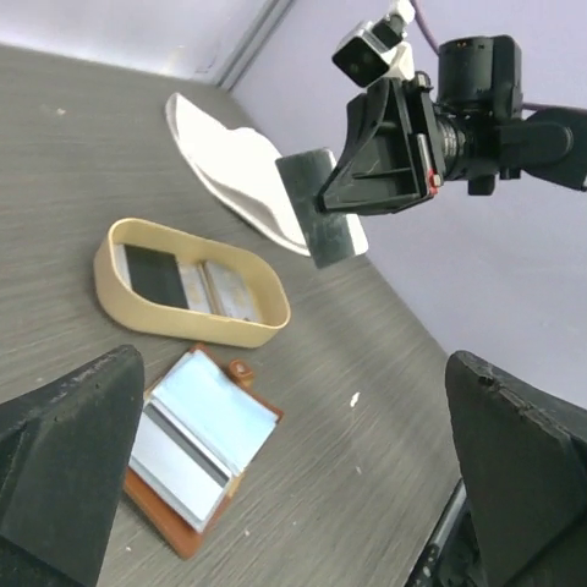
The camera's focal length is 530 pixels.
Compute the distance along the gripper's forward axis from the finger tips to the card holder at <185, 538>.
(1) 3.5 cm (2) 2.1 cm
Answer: 2
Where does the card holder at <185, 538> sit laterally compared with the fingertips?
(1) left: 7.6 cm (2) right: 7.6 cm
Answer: 1
